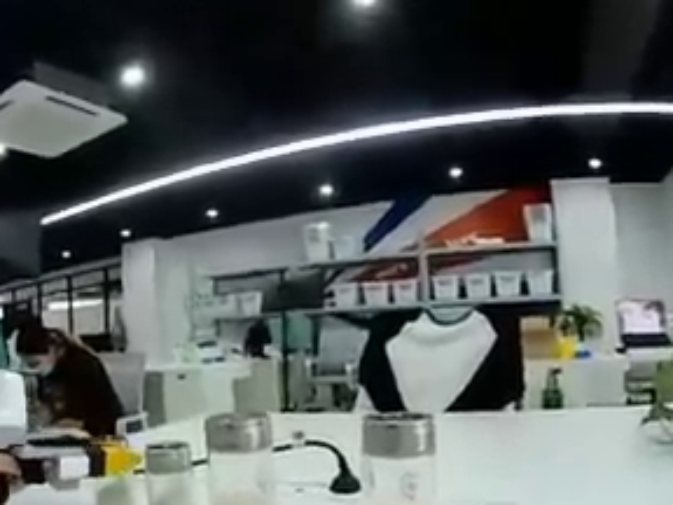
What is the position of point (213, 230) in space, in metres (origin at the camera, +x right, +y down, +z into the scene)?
(-1.471, -0.293, 5.867)

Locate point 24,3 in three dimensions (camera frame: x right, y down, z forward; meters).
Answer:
(-1.662, -1.539, 2.144)

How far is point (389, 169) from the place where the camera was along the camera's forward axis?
541.1 centimetres

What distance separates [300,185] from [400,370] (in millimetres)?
4542

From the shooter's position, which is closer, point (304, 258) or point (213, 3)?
point (213, 3)

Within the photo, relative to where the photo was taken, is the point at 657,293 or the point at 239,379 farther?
the point at 657,293

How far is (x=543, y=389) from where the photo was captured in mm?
2664

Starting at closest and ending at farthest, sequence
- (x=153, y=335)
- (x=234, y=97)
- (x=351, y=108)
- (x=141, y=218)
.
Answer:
(x=234, y=97)
(x=351, y=108)
(x=153, y=335)
(x=141, y=218)

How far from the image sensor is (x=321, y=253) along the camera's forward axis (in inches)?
219.82

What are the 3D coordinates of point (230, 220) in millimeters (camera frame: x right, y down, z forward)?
(-1295, -409, 5996)

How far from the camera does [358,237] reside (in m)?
5.833

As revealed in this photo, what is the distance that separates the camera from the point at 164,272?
5462mm

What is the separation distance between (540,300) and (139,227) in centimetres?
465.5

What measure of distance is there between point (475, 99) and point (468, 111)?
12.4 centimetres

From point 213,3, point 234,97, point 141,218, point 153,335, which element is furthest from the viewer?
point 141,218

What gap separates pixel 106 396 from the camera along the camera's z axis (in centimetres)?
204.0

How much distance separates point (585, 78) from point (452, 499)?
4.014 metres

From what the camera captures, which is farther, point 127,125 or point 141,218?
point 141,218

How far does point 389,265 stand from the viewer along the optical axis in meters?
5.464

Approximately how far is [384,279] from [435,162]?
1413mm

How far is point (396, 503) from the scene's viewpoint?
12.33 inches

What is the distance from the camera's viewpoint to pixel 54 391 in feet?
6.231

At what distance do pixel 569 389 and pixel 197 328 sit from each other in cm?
403.9
